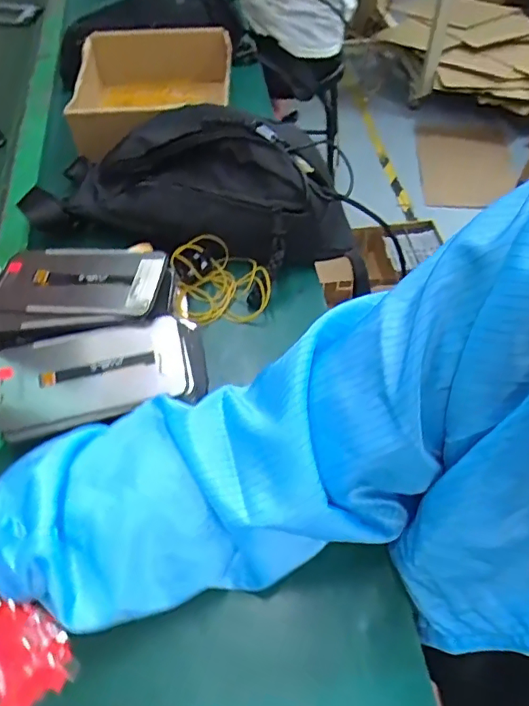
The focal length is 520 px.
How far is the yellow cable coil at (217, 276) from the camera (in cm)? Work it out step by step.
Endpoints: (178, 283), (271, 283)
Physical size ≈ 9.2 cm
Size in the image = 271 − 178 = 93 px
Depth = focal length × physical size ÷ size in the image = 520 × 9.2 ÷ 93 = 51.4 cm
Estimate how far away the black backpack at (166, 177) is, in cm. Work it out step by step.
Endpoints: (18, 202), (354, 248)
Physical size ≈ 35.1 cm
Size in the image = √((354 − 18)² + (248 − 202)²) = 339 px
Depth = focal length × physical size ÷ size in the image = 520 × 35.1 ÷ 339 = 53.8 cm
